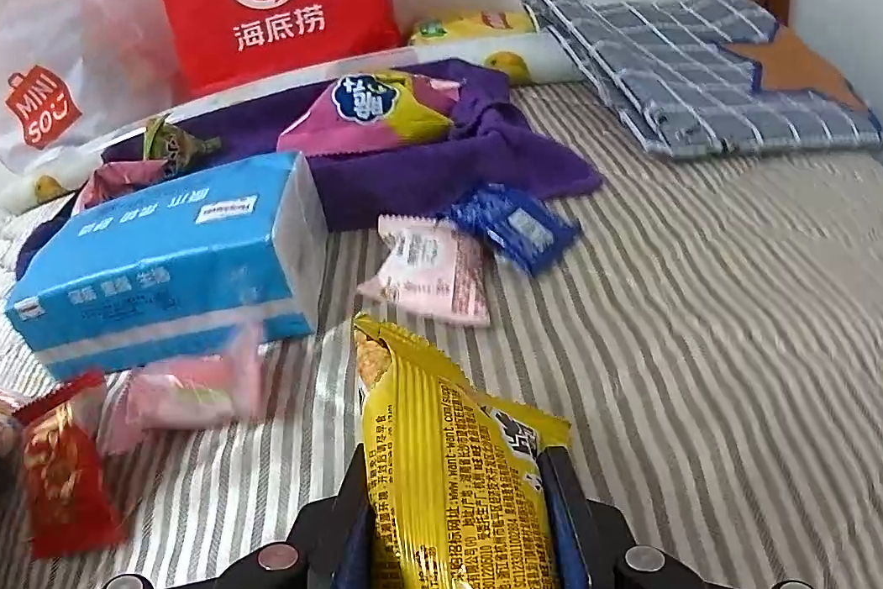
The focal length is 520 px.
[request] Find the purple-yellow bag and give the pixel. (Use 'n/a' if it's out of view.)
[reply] (376,111)
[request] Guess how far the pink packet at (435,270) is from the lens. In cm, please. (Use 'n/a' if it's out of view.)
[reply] 22
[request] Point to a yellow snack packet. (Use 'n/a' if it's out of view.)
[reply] (452,497)
